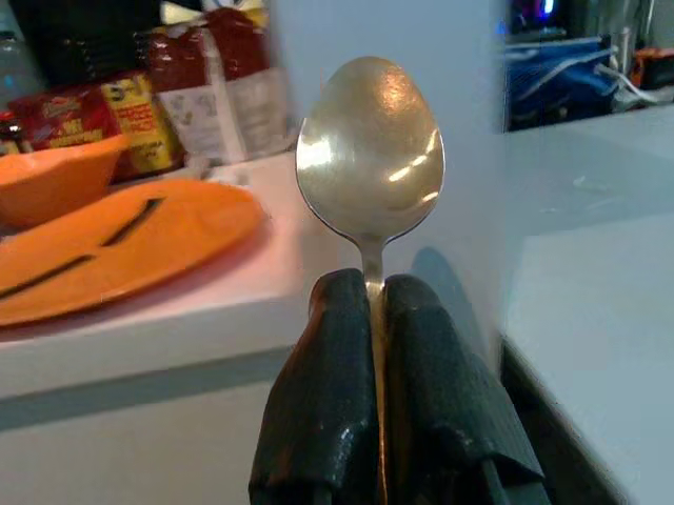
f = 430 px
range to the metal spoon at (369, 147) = 0.12 m
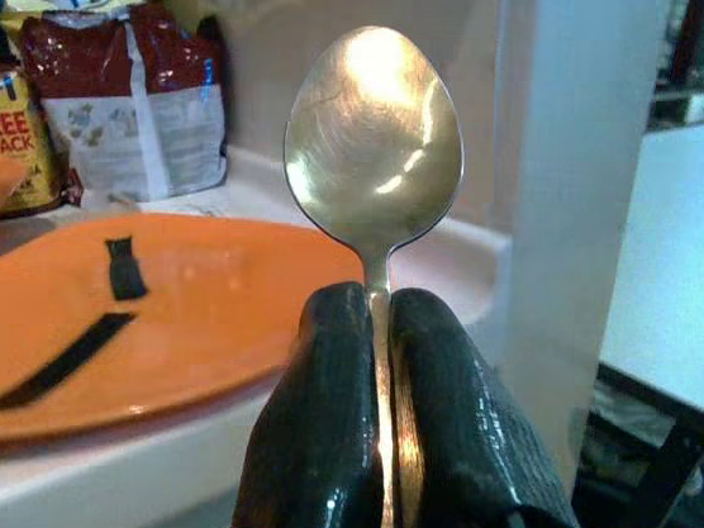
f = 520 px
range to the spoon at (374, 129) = 0.12 m
